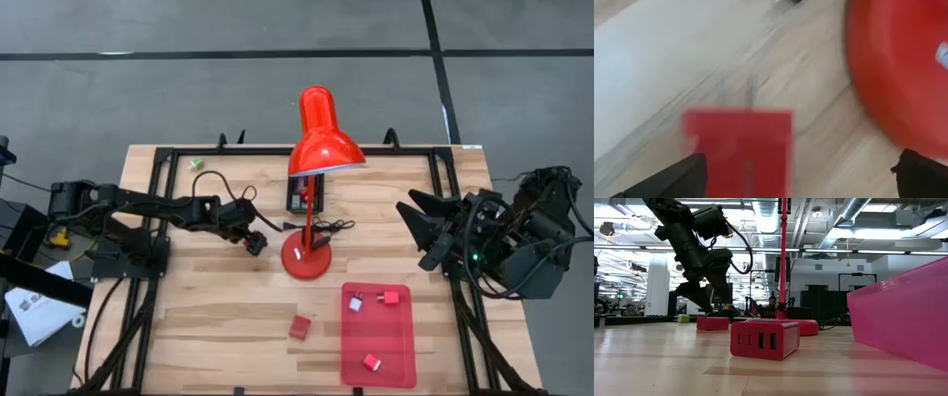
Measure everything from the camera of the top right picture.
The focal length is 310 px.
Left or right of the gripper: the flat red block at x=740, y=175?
Left
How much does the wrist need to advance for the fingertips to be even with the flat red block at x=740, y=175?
Approximately 2.9 cm
